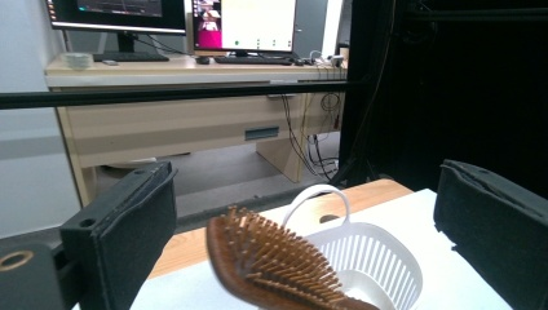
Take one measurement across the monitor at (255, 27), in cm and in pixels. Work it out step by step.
Actual size ≈ 61.5 cm
Opposite edges: (193, 27), (294, 27)
Size in pixels = 294 − 193 = 101 px
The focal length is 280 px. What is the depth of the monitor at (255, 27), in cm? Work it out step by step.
Distance from the camera = focal length × actual size / size in pixels = 280 × 61.5 / 101 = 170.5 cm
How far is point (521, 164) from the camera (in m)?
1.105
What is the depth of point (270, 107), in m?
1.554
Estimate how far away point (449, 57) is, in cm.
127.6
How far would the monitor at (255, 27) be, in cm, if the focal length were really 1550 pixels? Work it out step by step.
Distance from the camera = focal length × actual size / size in pixels = 1550 × 61.5 / 101 = 943.8 cm
